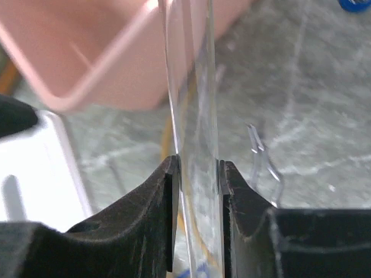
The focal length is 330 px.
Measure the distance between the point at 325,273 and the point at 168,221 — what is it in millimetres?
94

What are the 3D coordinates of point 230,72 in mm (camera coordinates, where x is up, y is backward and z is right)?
(78, -383, 53)

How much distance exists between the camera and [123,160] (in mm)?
435

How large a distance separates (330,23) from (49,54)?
304 mm

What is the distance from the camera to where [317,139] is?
33.2 cm

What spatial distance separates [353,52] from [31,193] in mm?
445

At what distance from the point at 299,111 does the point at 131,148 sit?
214mm

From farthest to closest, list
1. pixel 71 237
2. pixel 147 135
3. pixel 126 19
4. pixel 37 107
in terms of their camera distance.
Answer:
pixel 37 107 > pixel 126 19 > pixel 147 135 > pixel 71 237

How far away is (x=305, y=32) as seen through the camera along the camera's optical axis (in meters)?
0.35

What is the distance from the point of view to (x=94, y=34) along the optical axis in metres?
0.47

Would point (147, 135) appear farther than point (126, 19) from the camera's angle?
No

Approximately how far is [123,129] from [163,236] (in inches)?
13.42

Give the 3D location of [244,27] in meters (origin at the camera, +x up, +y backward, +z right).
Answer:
(0.132, -0.382, 0.070)

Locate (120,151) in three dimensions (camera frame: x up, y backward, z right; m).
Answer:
(-0.015, -0.438, -0.083)

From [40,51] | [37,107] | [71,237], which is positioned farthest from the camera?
[37,107]

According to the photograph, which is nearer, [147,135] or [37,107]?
[147,135]

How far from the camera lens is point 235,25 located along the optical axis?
1.271ft

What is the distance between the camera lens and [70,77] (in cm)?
35.4

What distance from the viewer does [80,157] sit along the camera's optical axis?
0.47 metres

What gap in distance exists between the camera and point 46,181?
1.538 feet

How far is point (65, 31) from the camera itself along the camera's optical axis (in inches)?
17.27

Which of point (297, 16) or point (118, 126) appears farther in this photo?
point (118, 126)

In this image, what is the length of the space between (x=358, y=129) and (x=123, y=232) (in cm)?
30.9
